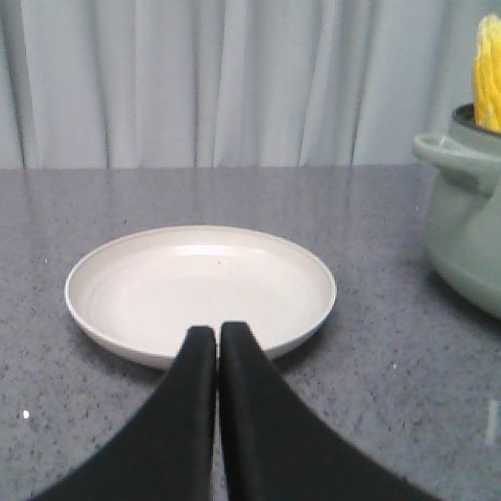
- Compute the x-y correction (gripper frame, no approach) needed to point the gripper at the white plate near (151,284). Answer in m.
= left: 0.047, then down: 0.121
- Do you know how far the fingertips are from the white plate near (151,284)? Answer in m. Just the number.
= 0.297
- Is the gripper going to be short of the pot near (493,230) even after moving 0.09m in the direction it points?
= Yes.
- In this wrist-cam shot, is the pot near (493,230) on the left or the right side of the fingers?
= right
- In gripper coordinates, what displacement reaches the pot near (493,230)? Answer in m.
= right: 0.187, then down: 0.057, then forward: 0.218
